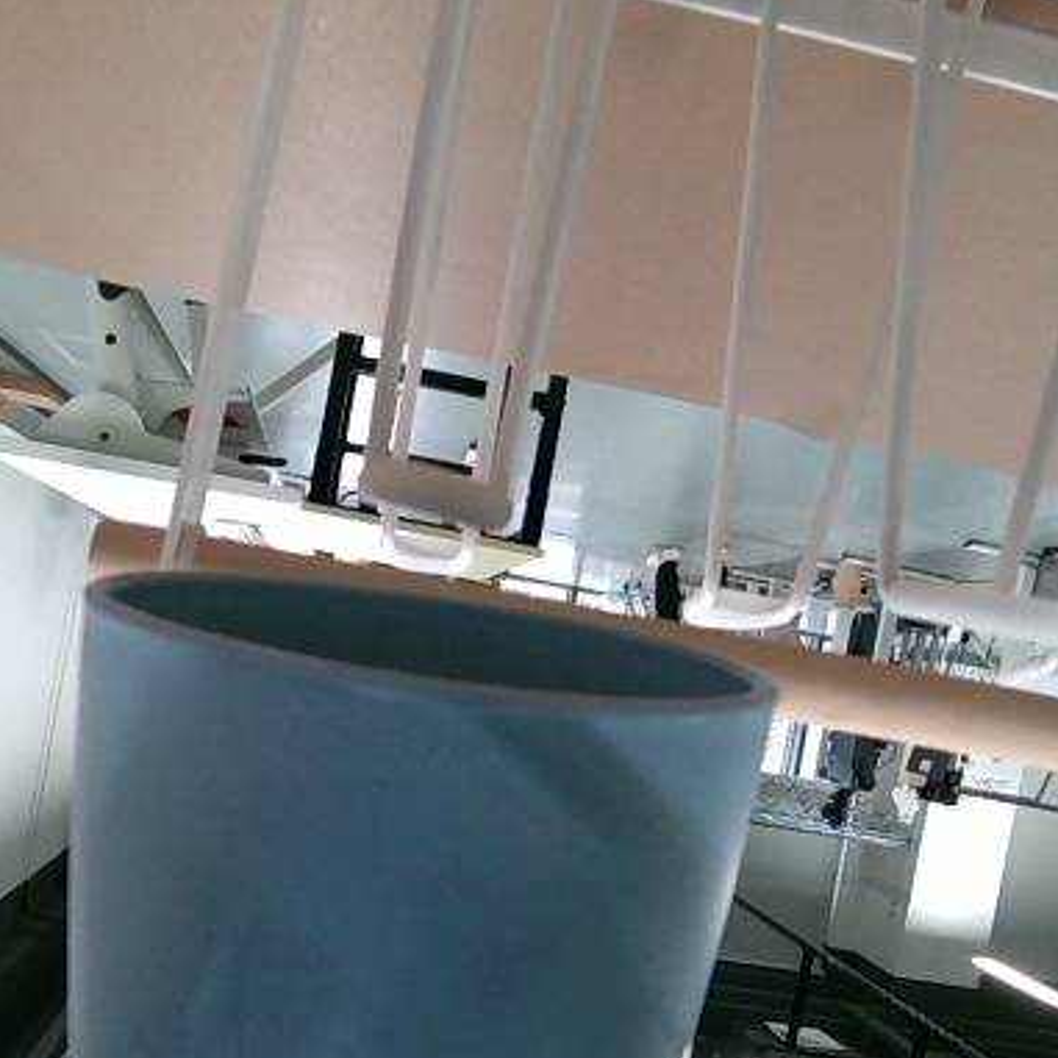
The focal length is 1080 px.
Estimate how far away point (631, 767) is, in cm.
9.8
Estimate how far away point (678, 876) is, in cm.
10.6
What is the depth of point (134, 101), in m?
0.378
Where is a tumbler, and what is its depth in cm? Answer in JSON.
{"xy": [384, 964], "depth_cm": 9.9}
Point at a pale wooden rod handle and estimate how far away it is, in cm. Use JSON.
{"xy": [1051, 731], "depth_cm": 19.1}
